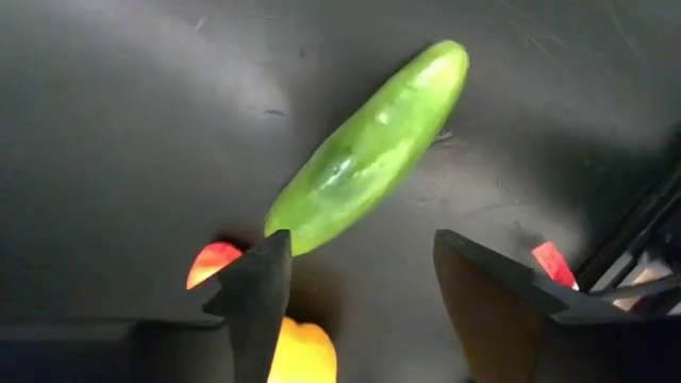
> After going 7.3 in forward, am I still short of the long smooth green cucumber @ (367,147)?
No
